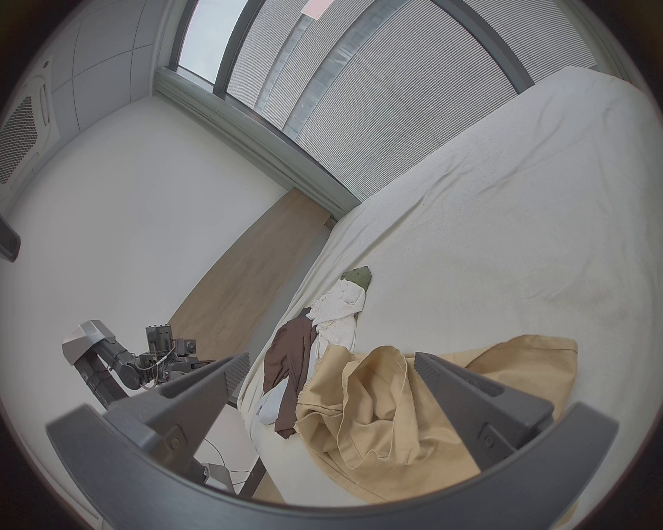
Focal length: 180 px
closer one (the spot at (266,376), the spot at (239,316)): The spot at (266,376).
the spot at (441,347) camera distance: 23.1cm.
range to the spot at (385,212): 76.6cm.
the spot at (261,381) depth value: 62.9cm.
the spot at (239,316) distance from the spot at (405,200): 98.0cm.
camera range to the spot at (338,106): 93.4cm.
the spot at (405,200) z-depth: 68.3cm.
